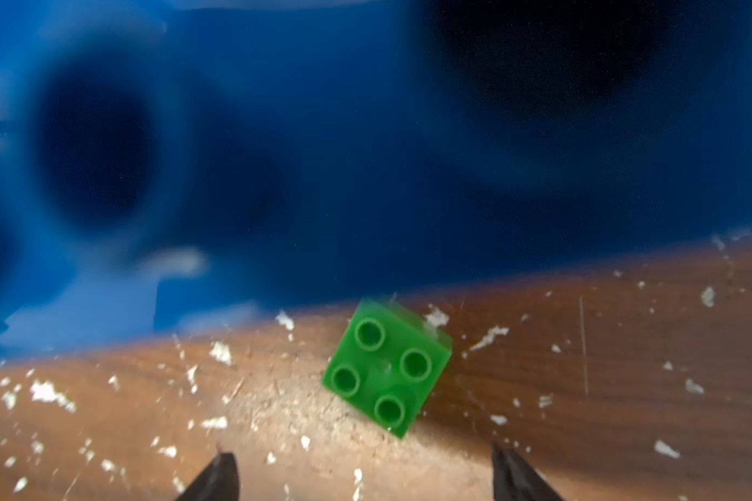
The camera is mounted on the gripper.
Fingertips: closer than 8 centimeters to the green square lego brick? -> yes
